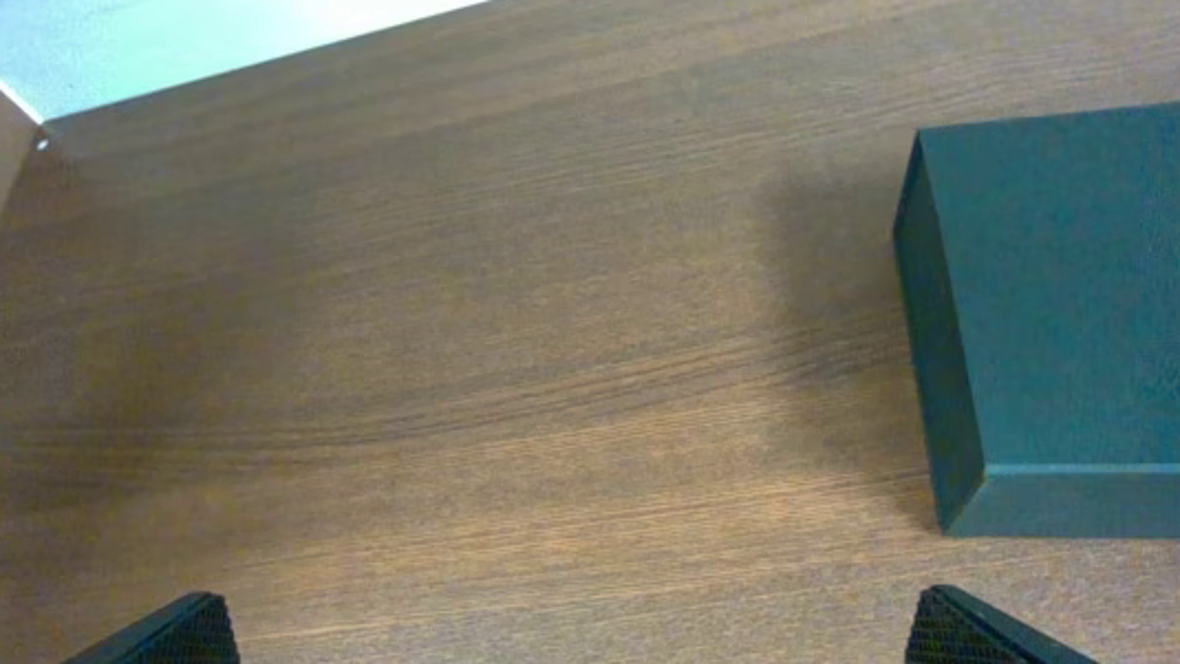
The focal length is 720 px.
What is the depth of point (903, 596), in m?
0.330
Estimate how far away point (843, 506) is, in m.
0.356
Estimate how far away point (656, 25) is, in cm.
56.3
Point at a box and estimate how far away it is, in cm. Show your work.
Pixel: (1088, 226)
Edges: (1088, 113), (1088, 534)
Apparent span = 534 - 113 = 421 px
Real span ~ 19.4 cm
Depth = focal length * real span / apparent span = 720 * 19.4 / 421 = 33.2 cm
